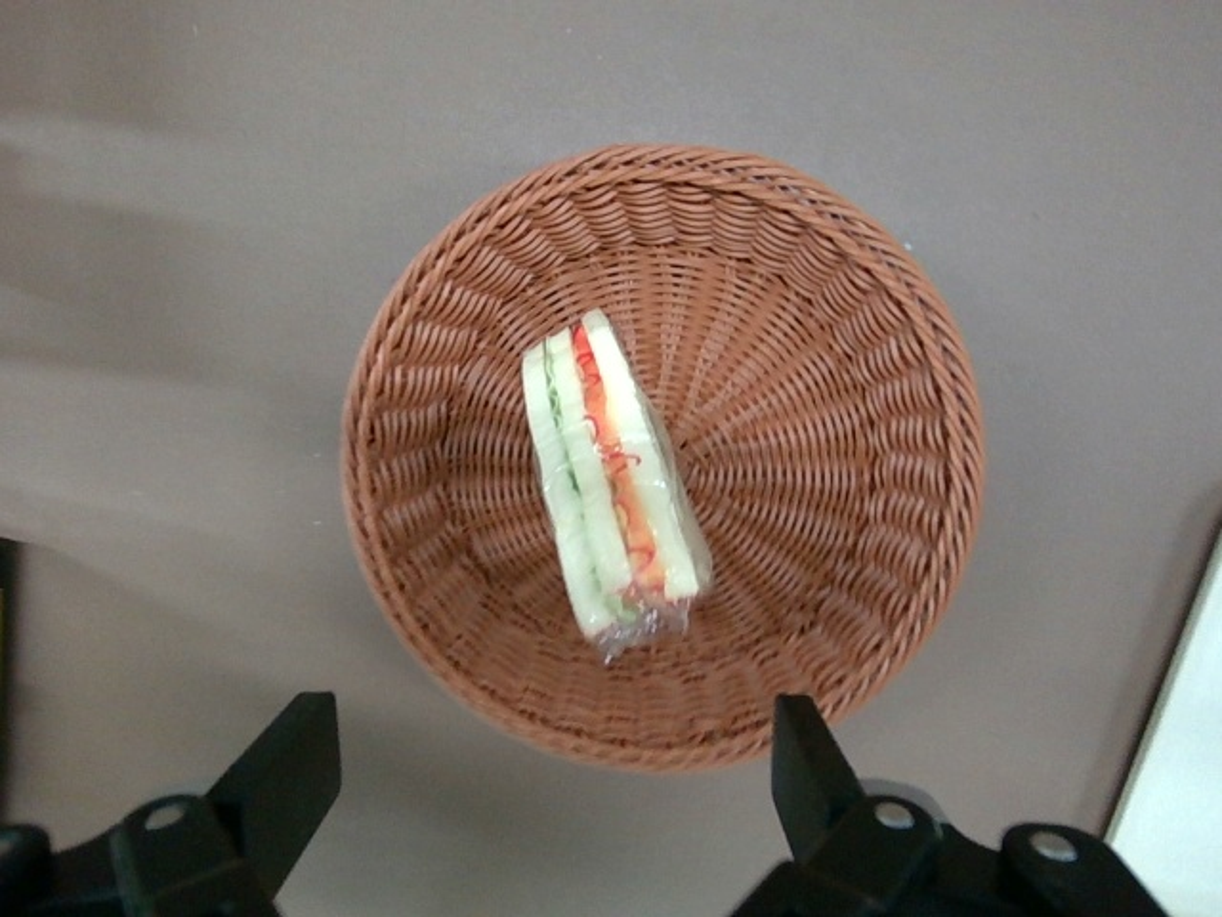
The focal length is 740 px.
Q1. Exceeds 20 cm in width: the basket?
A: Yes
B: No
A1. A

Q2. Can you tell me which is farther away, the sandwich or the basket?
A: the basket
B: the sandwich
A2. A

